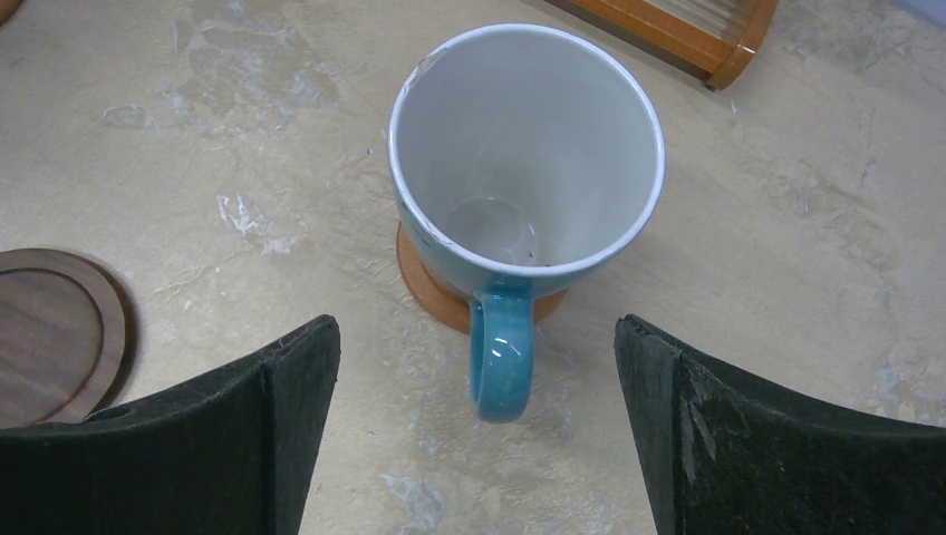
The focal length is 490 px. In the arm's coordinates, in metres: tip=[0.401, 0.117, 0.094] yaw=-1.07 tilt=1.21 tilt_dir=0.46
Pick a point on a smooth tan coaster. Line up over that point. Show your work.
Smooth tan coaster: pixel (444, 305)
Going straight down, the gripper lands at: (476, 324)
Gap right in the picture: about -0.009 m
Gap up in the picture: about 0.025 m
Picture right, in the arm's axes = (cos(yaw), sin(yaw)) = (cos(-1.07), sin(-1.07)) = (0.480, -0.877)
Picture up, in the arm's axes = (-sin(yaw), cos(yaw)) = (0.877, 0.480)
Move = gap right * picture right + gap up * picture up = -0.009 * (0.480, -0.877) + 0.025 * (0.877, 0.480) = (0.018, 0.020) m
Goal = tip + move = (0.401, 0.117) + (0.018, 0.020) = (0.419, 0.137) m
Distance to move = sqrt(0.018^2 + 0.020^2) = 0.027 m
Already lined up (within 0.02 m)? 0.027 >= 0.02, so no
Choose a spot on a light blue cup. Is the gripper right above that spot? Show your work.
Light blue cup: pixel (527, 138)
Going straight down, the gripper lands at: (476, 324)
Gap right in the picture: about 0.021 m
Gap up in the picture: about 0.078 m
Picture right, in the arm's axes = (cos(yaw), sin(yaw)) = (cos(-1.07), sin(-1.07)) = (0.480, -0.877)
Picture up, in the arm's axes = (-sin(yaw), cos(yaw)) = (0.877, 0.480)
Move = gap right * picture right + gap up * picture up = 0.021 * (0.480, -0.877) + 0.078 * (0.877, 0.480) = (0.078, 0.019) m
Goal = tip + move = (0.401, 0.117) + (0.078, 0.019) = (0.479, 0.136) m
Distance to move = sqrt(0.078^2 + 0.019^2) = 0.080 m
Lined up (within 0.02 m)? 0.080 >= 0.02, so no
